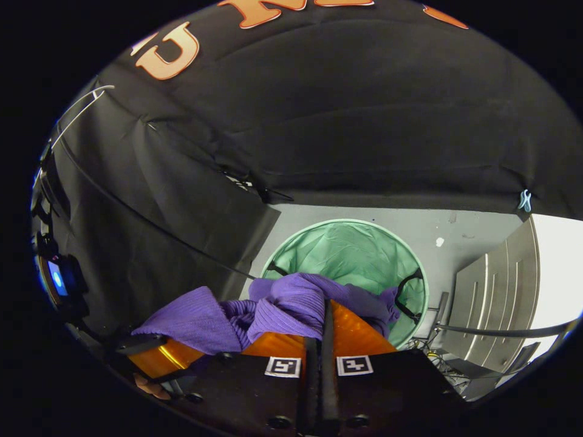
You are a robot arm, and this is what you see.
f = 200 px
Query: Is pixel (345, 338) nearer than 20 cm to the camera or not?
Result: Yes
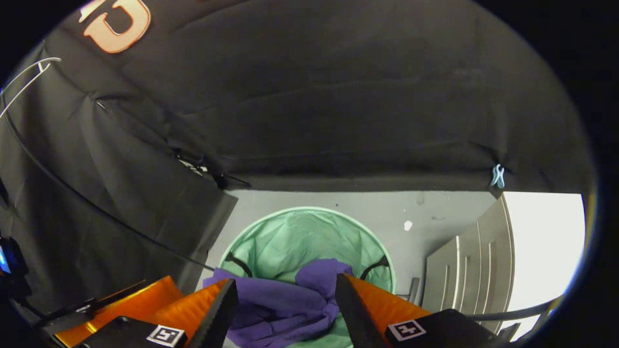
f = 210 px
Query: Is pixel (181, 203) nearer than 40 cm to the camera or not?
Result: No
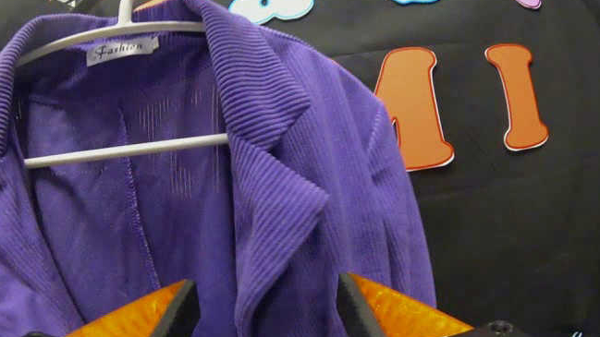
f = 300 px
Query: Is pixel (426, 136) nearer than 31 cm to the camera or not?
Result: No
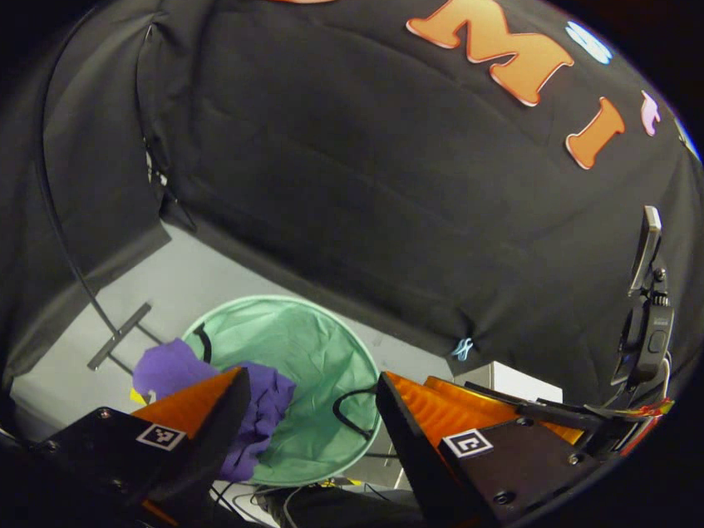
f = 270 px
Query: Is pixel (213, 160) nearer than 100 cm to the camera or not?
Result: Yes
